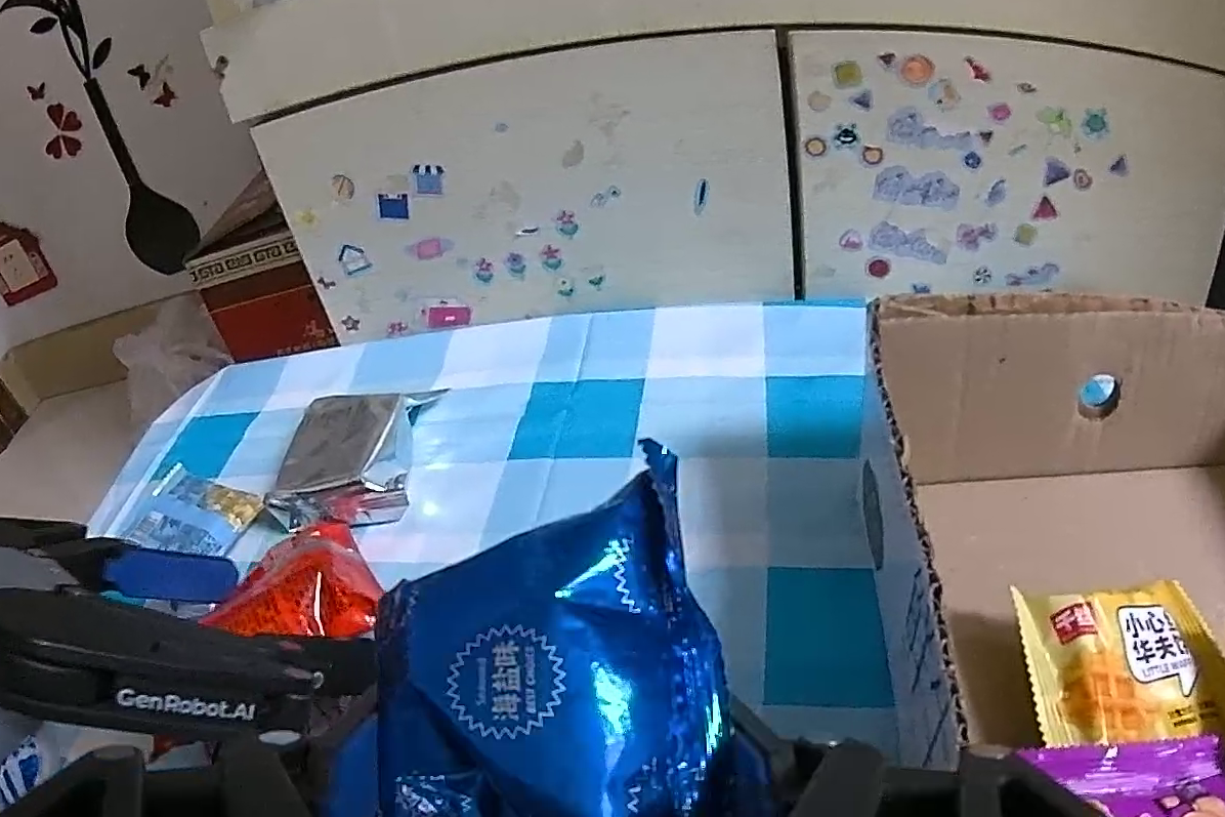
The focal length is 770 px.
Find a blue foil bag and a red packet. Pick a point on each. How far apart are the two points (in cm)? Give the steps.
Blue foil bag: pixel (558, 683), depth ≈ 11.4 cm
Red packet: pixel (303, 604), depth ≈ 24.5 cm
Gap across the image ≈ 8.4 cm
Depth gap = 24.5 − 11.4 = 13.1 cm
Total distance = √(gap across the image² + depth gap²) = √(8.4² + 13.1²) = 15.6 cm
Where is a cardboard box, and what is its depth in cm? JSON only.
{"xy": [1071, 408], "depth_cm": 22.7}
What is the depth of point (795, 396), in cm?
32.0
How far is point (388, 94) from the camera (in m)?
0.317
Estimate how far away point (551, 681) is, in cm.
11.4
